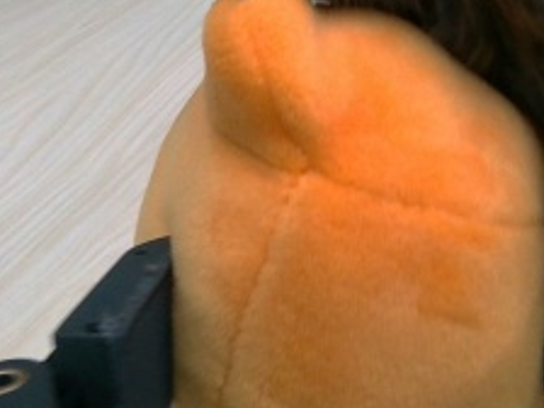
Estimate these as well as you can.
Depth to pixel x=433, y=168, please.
The camera is 7.2cm from pixel x=433, y=168.
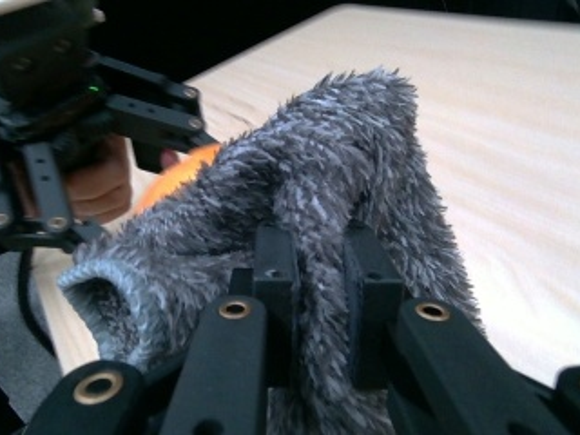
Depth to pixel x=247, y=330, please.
The camera is 6.3cm from pixel x=247, y=330.
